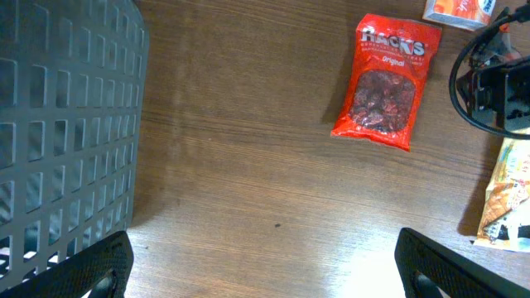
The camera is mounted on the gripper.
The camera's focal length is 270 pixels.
If a curtain were drawn across the photo starting from the right edge, would the small box at 464,13 be hidden before the centre is?
[a] no [b] yes
Answer: [b] yes
If one sentence says the snack bag at 396,48 is not left of centre and another says the snack bag at 396,48 is not right of centre, which sentence is wrong, the second or the first?
[a] the second [b] the first
Answer: [a] the second
To push the small box at 464,13 off the farther of the photo's left and right edges, which side of it do I poke, left or right?
[a] right [b] left
Answer: [a] right
